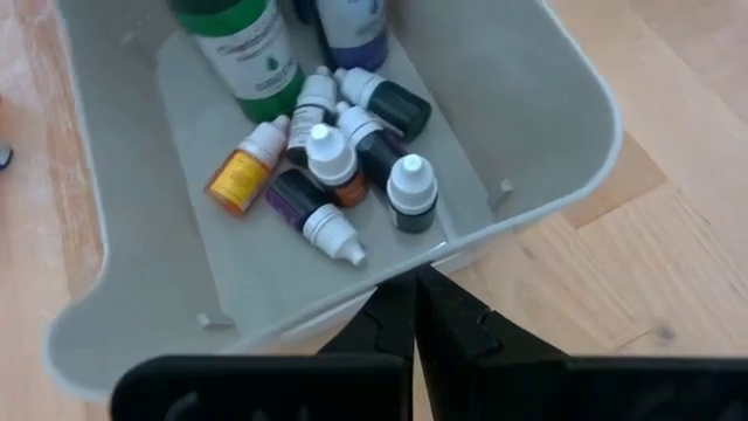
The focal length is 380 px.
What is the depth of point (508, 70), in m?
0.124
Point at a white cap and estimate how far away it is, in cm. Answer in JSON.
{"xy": [411, 183], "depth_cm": 12.5}
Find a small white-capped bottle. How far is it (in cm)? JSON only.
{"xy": [316, 103], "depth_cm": 16.7}
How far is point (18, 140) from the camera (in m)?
0.195
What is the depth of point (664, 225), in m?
0.158
